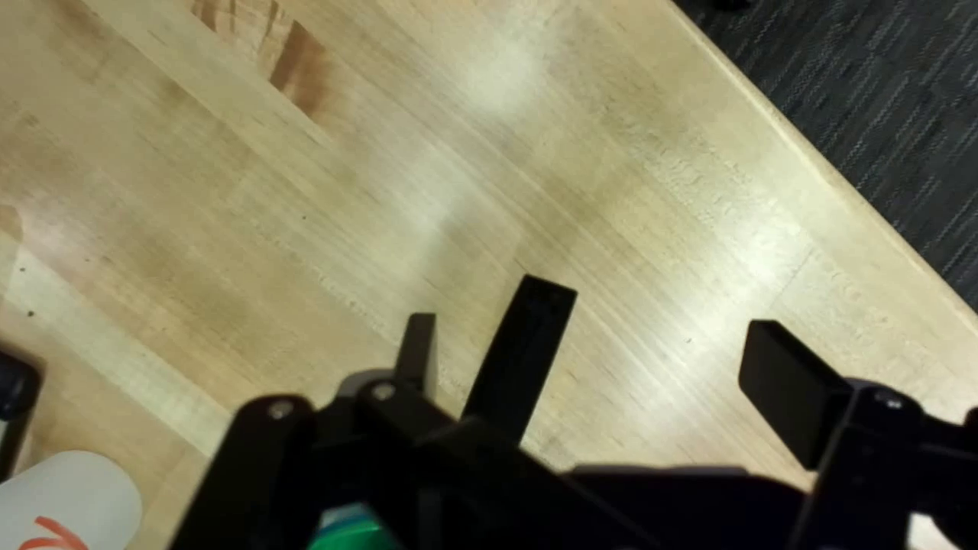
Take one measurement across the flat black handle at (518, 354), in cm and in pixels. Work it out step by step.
Physical size ≈ 2.0 cm
Edge pixels: (490, 343), (550, 368)
Size in pixels = √((550 - 490)² + (368 - 343)²) = 65 px
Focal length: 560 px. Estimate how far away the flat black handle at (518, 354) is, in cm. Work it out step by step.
Distance = focal length · physical size / size in pixels = 560 · 2.0 / 65 = 17.2 cm
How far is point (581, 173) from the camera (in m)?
0.235
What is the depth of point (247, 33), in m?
0.230
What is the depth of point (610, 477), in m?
0.092
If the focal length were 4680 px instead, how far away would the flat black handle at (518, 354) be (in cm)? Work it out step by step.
Distance = focal length · physical size / size in pixels = 4680 · 2.0 / 65 = 144.0 cm
